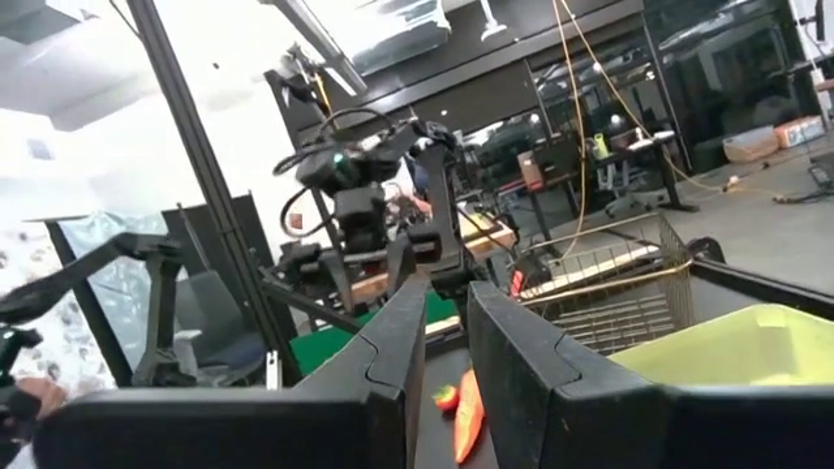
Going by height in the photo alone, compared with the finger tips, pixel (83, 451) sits lower.
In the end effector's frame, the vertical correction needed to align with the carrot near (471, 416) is 32 cm down.
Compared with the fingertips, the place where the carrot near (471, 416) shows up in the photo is lower.
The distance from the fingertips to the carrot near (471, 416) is 43 cm.
